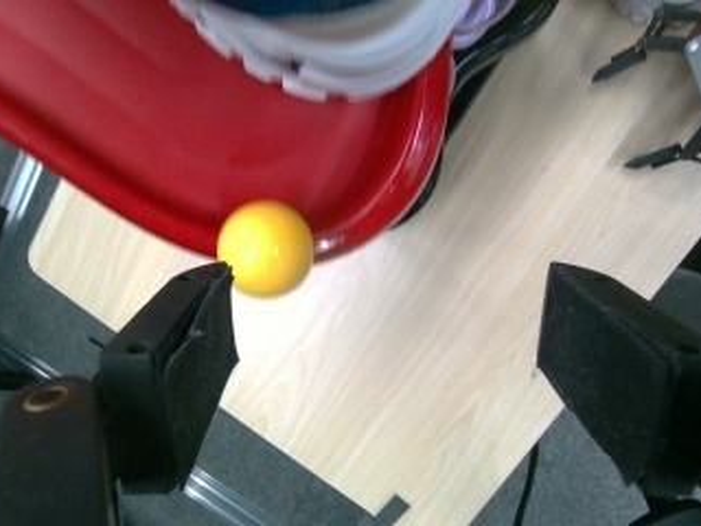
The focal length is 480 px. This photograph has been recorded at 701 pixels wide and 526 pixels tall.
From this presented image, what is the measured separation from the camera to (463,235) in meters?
0.478

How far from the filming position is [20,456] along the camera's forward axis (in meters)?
0.054

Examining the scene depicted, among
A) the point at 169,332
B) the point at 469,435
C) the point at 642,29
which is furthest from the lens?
the point at 469,435

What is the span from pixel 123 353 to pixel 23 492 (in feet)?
0.067

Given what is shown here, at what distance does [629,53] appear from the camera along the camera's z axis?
398mm

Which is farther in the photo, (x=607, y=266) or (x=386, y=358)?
(x=386, y=358)

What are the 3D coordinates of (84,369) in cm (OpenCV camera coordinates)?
(-74.7, 29.8, 131.1)

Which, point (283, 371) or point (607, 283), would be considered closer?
point (607, 283)

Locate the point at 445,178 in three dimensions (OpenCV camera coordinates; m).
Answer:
(0.094, -0.083, 0.472)

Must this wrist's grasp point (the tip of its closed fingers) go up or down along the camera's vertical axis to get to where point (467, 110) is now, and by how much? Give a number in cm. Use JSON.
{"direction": "up", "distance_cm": 15.4}

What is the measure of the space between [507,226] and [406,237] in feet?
0.324

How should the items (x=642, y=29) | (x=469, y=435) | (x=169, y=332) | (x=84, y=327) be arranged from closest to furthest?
(x=169, y=332) < (x=642, y=29) < (x=469, y=435) < (x=84, y=327)

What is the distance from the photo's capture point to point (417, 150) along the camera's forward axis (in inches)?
6.31

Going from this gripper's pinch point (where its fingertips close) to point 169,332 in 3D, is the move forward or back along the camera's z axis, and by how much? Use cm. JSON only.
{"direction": "back", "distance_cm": 4.1}

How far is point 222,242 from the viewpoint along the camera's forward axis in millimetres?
150

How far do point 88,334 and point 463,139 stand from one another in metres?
1.217

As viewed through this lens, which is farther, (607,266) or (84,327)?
(84,327)

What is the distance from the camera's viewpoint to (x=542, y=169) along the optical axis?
0.457 metres

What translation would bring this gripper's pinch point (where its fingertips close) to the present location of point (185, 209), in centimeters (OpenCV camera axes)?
(-6.5, -2.6, 5.1)

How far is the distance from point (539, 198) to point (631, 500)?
1061 mm

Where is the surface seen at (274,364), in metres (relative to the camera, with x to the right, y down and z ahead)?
(-0.085, 0.114, 0.530)

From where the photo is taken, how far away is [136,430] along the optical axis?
6.8cm

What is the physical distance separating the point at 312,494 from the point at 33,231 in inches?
40.58

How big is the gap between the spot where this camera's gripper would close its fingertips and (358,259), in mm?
384

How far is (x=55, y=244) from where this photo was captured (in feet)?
1.810

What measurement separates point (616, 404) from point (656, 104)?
17.91 inches

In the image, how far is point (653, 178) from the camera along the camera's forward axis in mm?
440
